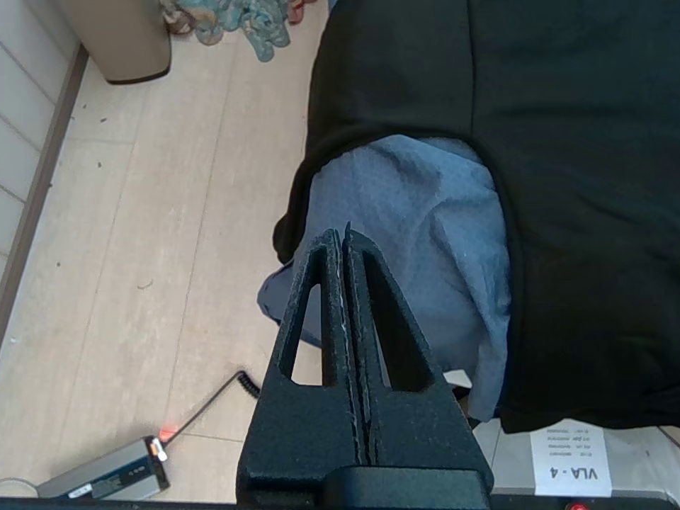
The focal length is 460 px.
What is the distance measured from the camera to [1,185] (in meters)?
0.892

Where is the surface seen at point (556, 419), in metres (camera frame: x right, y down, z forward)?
(0.205, 0.157, 0.453)

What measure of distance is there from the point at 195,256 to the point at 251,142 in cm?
30.1

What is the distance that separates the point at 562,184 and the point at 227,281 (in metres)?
0.716

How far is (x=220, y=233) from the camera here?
3.235 feet

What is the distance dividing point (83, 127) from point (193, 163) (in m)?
0.305

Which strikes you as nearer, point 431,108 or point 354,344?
point 354,344

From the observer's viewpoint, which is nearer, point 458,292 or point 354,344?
point 354,344

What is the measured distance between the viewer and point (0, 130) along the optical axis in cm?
87.7

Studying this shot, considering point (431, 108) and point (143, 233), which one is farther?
point (143, 233)

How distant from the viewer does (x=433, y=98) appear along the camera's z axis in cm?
40.0

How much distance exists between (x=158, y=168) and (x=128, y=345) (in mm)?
408

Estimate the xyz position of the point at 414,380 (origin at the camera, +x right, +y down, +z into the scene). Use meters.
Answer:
(0.014, 0.025, 0.093)

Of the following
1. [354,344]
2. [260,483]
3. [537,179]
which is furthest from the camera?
[537,179]

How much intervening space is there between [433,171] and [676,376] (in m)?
0.252

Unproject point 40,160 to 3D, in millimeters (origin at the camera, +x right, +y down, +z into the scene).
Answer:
(-686, -217, 997)

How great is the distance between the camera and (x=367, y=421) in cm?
7.7

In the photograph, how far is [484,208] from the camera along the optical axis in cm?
37.1

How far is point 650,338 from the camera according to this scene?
370mm

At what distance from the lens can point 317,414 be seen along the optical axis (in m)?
0.077

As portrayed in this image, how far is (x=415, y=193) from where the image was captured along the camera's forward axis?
14.79 inches

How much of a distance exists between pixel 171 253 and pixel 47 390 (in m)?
0.368

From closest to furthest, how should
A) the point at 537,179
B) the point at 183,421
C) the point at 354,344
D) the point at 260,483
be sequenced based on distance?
the point at 260,483 < the point at 354,344 < the point at 537,179 < the point at 183,421
